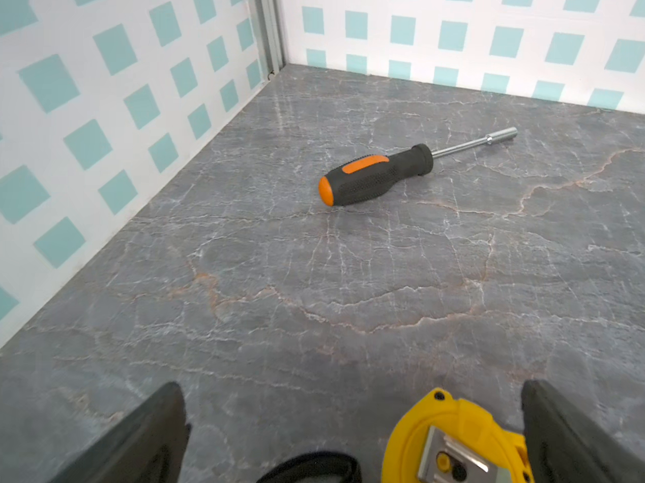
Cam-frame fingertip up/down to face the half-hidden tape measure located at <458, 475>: Down
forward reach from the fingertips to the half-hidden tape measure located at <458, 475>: 1.3 cm
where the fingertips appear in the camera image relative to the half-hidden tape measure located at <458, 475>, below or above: Above
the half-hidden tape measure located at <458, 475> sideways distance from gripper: 4.2 cm right
